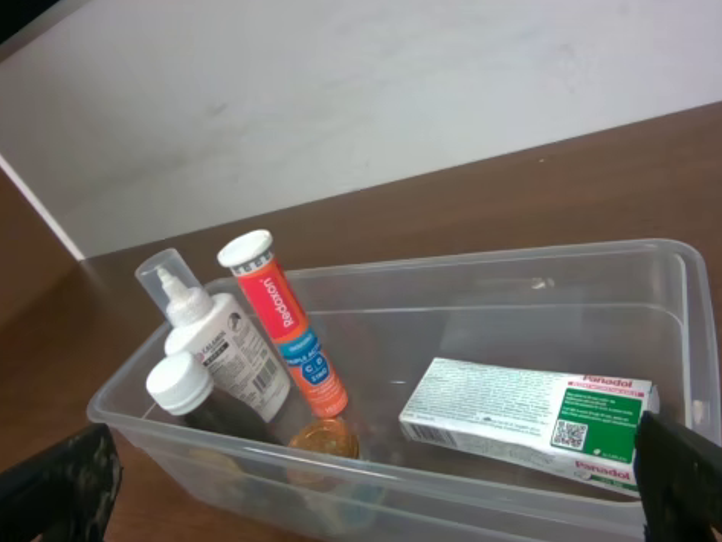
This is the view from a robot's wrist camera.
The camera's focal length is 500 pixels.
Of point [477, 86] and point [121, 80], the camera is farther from point [121, 80].
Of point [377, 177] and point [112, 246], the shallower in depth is point [377, 177].
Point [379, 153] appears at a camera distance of 664 mm.
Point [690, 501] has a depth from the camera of 78 mm.
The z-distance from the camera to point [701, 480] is 75 mm.
